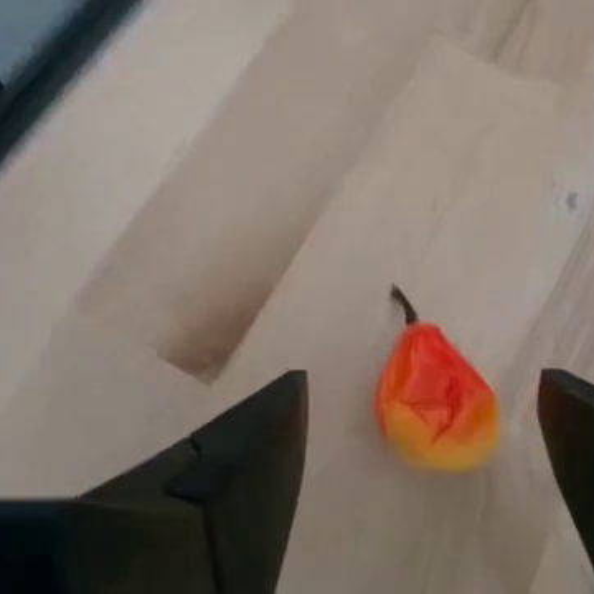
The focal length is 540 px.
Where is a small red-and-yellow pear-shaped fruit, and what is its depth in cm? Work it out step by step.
Pixel: (436, 398)
Edge pixels: (379, 427), (460, 355)
Size in pixels = sqrt((460 - 379)^2 + (427 - 355)^2) = 108 px
True size: about 2.6 cm
Distance from the camera = focal length * true size / size in pixels = 540 * 2.6 / 108 = 13.0 cm
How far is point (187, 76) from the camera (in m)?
0.174
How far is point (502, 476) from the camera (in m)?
0.138
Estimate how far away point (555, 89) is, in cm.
17.5
